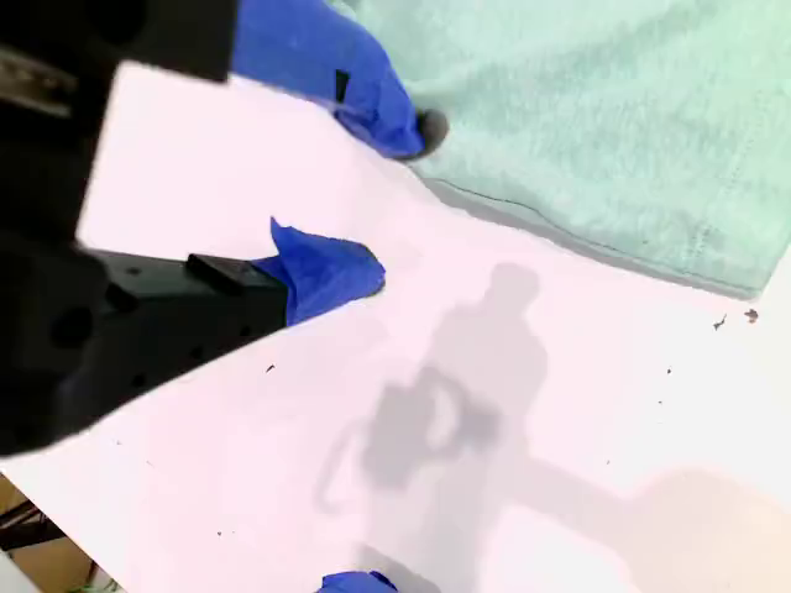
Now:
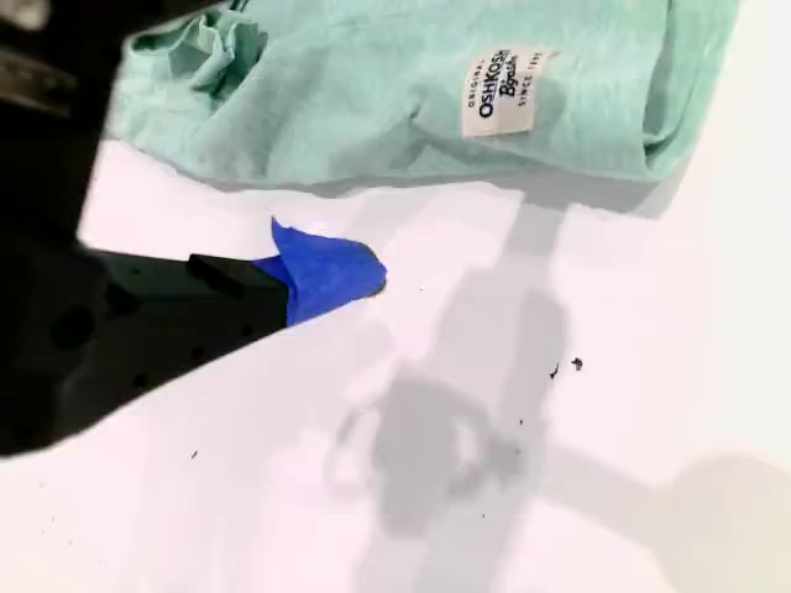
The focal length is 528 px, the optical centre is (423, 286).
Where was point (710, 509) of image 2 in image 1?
out of view
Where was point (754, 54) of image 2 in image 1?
out of view
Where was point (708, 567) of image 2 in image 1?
out of view
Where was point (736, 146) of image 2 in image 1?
out of view
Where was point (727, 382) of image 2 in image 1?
out of view
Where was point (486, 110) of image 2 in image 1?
moved
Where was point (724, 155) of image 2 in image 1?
out of view
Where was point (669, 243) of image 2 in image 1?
out of view
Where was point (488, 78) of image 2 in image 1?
moved
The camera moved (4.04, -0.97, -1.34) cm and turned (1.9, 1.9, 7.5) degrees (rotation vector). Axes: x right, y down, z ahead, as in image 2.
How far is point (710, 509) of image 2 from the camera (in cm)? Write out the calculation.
Same point in image 1: out of view, so can't triangulate
Depth: about 13.1 cm
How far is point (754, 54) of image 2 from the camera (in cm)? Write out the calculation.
Same point in image 1: out of view, so can't triangulate
Depth: about 14.0 cm
